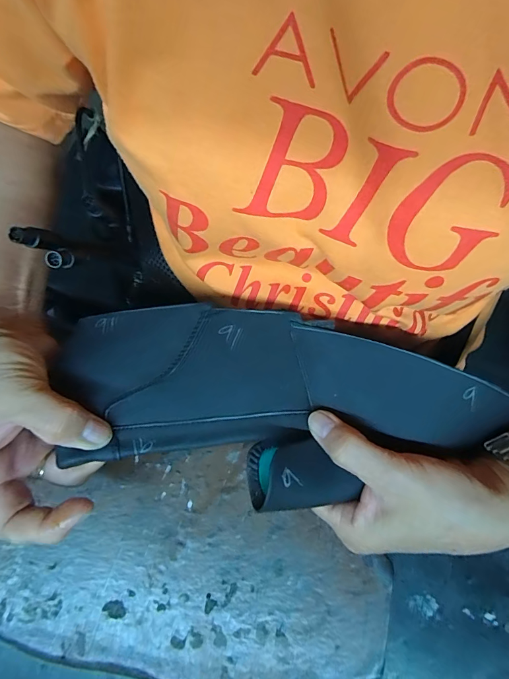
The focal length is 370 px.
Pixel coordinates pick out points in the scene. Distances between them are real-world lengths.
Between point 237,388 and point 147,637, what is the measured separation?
0.168 m

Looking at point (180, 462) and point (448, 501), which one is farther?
point (180, 462)

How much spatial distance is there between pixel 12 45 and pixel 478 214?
255 mm

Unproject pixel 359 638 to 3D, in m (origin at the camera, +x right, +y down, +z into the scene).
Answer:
(0.066, 0.188, 0.230)

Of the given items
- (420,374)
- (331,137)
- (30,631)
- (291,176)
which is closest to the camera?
(331,137)

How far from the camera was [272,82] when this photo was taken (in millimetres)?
158

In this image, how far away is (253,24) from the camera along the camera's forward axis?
14.5cm

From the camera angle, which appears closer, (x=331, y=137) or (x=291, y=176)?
(x=331, y=137)

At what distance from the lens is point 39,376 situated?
0.209 metres

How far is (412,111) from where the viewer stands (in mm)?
139

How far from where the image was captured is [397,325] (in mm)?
251

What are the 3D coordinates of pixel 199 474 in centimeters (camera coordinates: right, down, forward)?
(-3.8, 9.6, 26.4)

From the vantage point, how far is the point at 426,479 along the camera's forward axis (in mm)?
190

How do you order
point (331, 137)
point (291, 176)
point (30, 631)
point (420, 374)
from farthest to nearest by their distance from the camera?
point (30, 631) → point (420, 374) → point (291, 176) → point (331, 137)

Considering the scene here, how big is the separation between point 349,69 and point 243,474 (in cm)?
23.6

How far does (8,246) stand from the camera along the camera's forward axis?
254 mm

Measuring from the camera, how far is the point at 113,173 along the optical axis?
1.105ft

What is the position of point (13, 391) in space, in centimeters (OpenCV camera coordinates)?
(-12.5, 2.7, 19.7)

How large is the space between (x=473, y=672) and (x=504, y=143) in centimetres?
32.3

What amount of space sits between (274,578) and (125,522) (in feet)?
0.354

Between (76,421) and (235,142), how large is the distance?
16.4cm

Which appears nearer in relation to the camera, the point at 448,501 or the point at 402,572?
the point at 448,501

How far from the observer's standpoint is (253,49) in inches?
5.97
